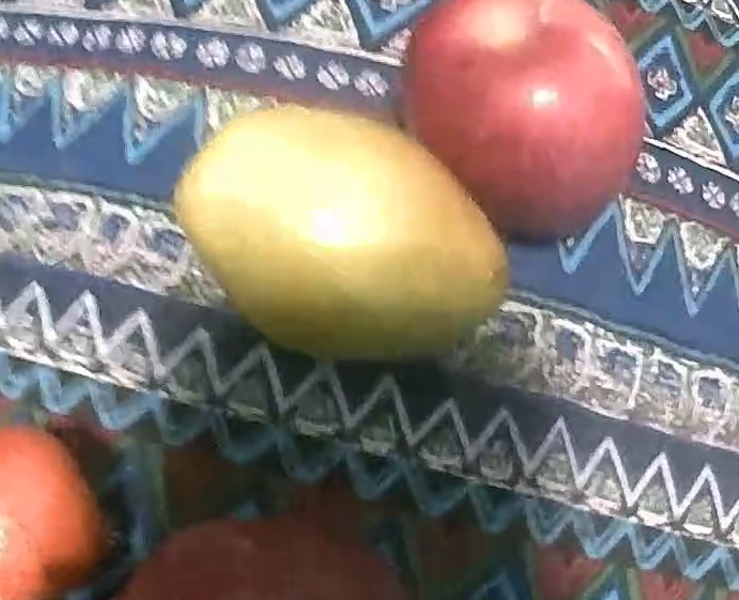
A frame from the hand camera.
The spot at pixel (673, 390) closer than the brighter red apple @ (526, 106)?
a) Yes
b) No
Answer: b)
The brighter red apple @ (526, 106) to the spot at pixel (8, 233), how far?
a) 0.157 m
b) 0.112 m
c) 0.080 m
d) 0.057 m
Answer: a)
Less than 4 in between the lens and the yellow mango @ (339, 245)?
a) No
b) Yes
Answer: a)
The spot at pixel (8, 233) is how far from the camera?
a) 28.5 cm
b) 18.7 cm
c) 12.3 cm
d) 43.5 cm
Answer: b)
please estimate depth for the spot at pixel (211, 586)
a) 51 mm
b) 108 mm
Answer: b)
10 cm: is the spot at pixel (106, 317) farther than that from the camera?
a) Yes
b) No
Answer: a)
